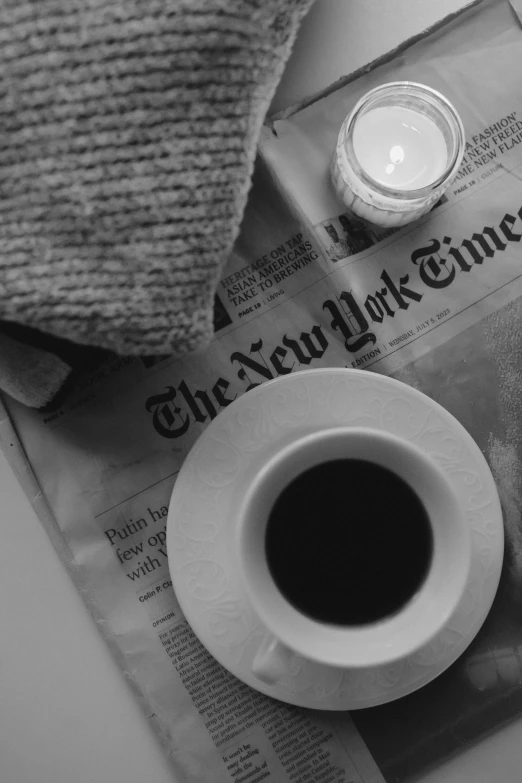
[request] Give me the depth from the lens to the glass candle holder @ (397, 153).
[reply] 38.5 cm.
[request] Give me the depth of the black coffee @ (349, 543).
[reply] 36.3 cm.
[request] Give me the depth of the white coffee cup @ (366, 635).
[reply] 34.0 cm.
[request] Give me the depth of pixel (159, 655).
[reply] 37.7 cm.
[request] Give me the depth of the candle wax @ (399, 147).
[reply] 38.6 cm.
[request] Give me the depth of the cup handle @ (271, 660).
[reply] 32.9 cm.
